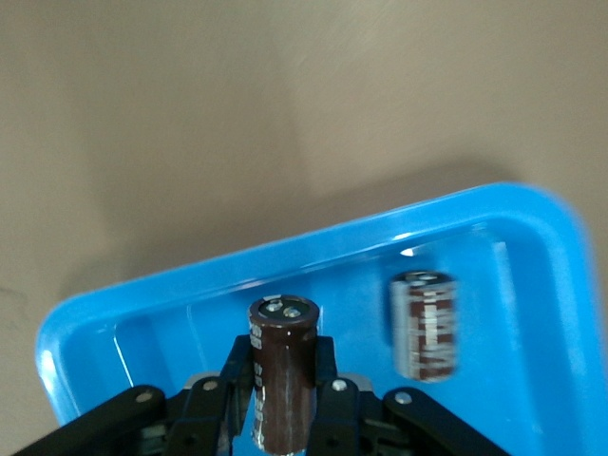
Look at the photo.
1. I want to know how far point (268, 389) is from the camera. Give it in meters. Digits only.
0.143
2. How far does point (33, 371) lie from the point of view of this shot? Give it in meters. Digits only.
0.222
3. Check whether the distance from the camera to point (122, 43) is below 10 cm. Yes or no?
No.
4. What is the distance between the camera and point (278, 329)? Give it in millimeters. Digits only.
136
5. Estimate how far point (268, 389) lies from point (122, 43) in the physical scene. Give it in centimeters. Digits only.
18.0
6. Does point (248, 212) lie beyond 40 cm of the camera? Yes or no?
No.
